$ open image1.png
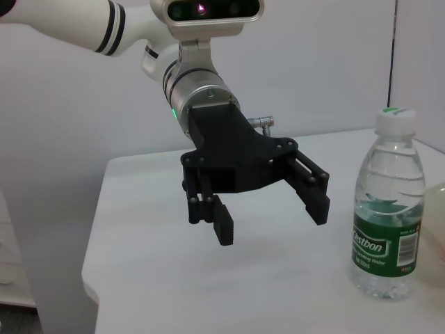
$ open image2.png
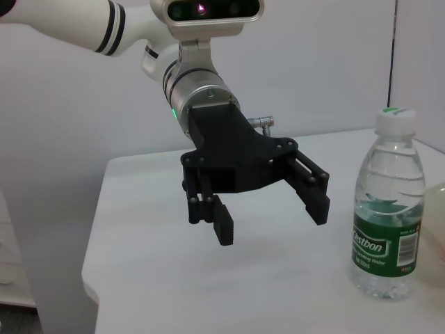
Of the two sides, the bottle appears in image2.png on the right.
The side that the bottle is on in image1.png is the right.
